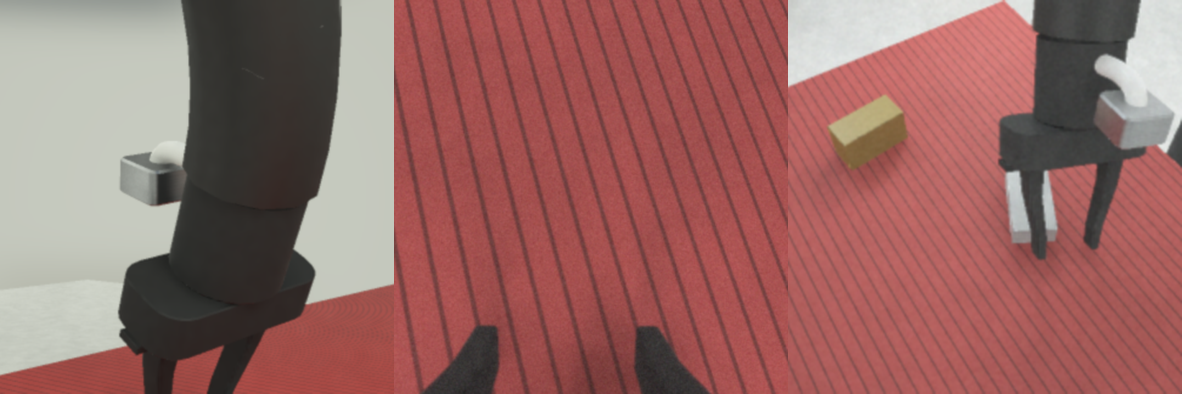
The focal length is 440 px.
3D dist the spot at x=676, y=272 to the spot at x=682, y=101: 7.6 centimetres
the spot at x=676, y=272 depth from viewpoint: 17.1 centimetres
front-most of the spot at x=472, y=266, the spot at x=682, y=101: The spot at x=472, y=266
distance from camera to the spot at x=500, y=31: 19.0 centimetres
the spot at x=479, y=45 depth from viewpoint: 18.6 centimetres
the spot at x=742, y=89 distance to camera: 20.8 centimetres
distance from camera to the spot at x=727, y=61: 21.1 centimetres
